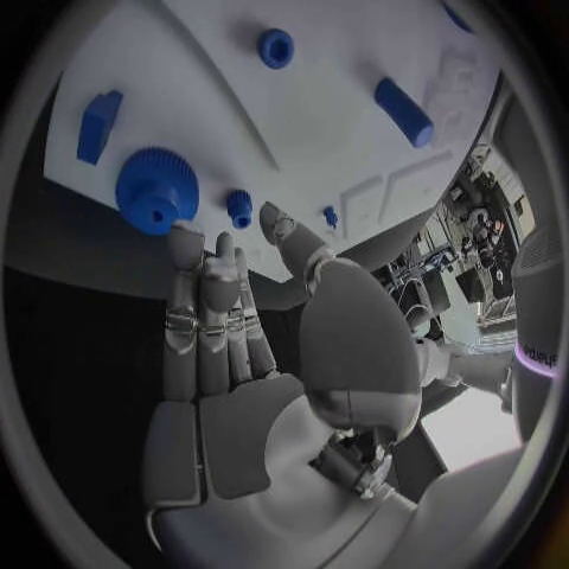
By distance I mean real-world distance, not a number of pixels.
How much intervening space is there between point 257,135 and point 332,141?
0.053 metres

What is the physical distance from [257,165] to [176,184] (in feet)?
0.193

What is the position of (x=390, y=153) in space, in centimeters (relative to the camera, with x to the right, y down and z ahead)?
(10.7, -10.2, 11.4)

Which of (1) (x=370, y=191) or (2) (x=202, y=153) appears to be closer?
(2) (x=202, y=153)

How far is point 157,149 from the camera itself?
0.217 feet

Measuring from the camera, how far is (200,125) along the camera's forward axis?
0.222 feet

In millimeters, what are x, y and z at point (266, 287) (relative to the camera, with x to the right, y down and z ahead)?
(-35, 7, 378)

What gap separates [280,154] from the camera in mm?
95

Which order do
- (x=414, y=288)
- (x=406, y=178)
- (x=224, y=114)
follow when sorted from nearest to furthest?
(x=224, y=114) → (x=406, y=178) → (x=414, y=288)

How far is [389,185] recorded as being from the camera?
6.10 inches

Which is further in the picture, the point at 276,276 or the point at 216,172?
the point at 276,276

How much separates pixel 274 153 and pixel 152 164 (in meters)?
0.077

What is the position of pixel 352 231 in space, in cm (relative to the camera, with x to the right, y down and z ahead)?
(11.5, -6.6, 23.6)

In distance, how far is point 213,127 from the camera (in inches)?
2.84

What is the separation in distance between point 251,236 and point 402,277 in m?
1.392

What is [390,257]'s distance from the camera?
521mm

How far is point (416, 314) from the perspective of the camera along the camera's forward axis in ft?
3.369

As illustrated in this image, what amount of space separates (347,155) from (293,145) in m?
0.054

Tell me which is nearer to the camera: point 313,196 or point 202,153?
point 202,153

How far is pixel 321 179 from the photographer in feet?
0.443

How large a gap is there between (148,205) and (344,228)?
23.3 cm

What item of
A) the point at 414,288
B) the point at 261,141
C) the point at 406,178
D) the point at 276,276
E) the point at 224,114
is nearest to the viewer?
the point at 224,114

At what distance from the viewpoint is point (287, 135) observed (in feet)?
0.272
